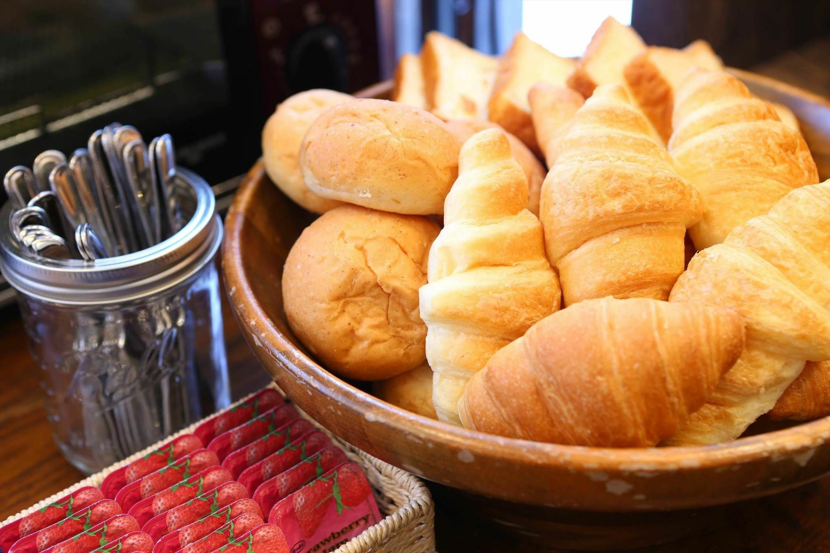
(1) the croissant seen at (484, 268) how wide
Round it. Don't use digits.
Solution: Five centimetres
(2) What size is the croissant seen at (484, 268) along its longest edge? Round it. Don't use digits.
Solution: Eleven centimetres
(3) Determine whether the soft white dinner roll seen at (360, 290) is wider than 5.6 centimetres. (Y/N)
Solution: Y
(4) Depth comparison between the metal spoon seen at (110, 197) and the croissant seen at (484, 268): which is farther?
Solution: The metal spoon
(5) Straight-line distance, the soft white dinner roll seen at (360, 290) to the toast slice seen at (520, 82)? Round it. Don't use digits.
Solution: Eighteen centimetres
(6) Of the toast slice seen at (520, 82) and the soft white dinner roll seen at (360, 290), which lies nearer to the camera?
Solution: The soft white dinner roll
